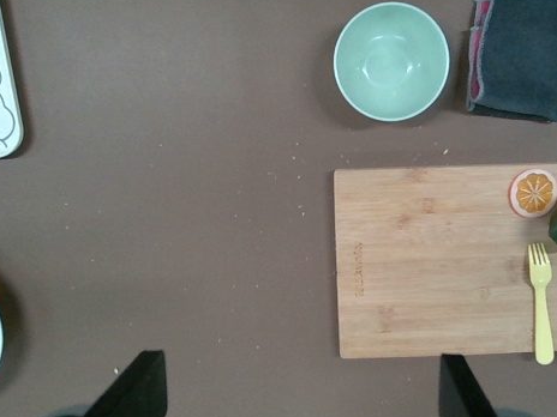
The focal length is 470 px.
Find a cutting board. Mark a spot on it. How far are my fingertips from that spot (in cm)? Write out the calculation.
Where the fingertips would meet: pixel (307, 365), depth: about 16.4 cm
Cutting board: pixel (432, 241), depth: about 55.3 cm
Forward = object depth - fingertip depth = 55.3 - 16.4 = 38.9 cm
Right of the fingertips: about 12.3 cm
Down from the fingertips: about -0.6 cm
Straight-line distance = sqrt(forward^2 + right^2 + down^2) = sqrt(38.9^2 + 12.3^2 + (-0.6)^2) = 40.8 cm
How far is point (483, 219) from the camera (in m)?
0.548
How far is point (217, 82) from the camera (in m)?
0.534
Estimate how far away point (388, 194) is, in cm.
54.3
